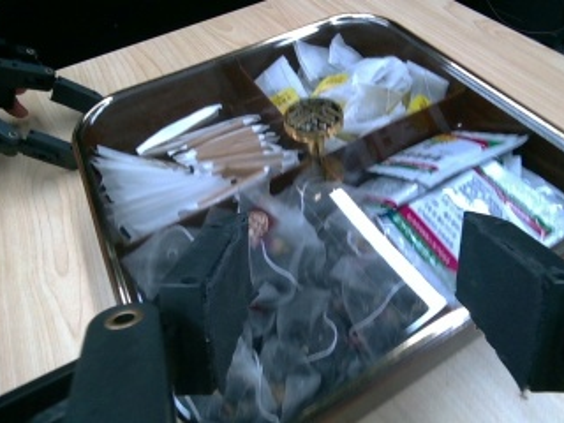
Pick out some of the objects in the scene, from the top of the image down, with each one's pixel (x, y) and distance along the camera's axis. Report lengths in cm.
white snack packet: [341, 55]; 31.6 cm
white snack packet: [314, 62]; 30.6 cm
white snack packet: [388, 73]; 28.5 cm
white snack packet: [279, 83]; 29.9 cm
white snack packet: [429, 89]; 28.7 cm
white paper stick packet: [205, 113]; 27.9 cm
gold tray knob: [312, 122]; 20.5 cm

